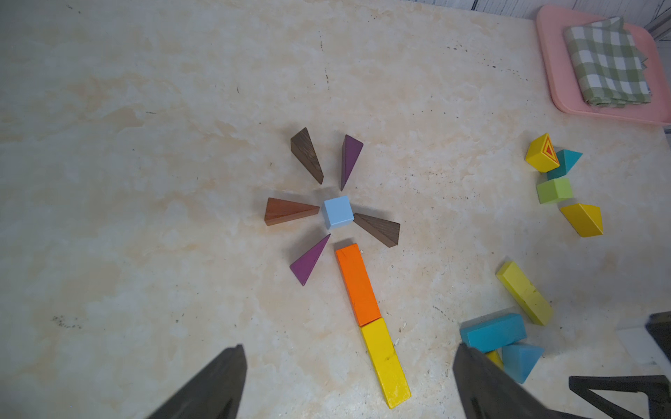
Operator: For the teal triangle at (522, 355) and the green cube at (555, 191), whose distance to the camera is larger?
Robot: The green cube
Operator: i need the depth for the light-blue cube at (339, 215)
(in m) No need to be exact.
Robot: 0.28 m
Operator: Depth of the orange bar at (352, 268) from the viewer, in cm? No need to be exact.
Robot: 28 cm
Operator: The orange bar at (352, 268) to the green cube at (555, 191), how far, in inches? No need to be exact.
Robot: 13 in
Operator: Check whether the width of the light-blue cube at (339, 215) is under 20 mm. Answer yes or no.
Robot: No
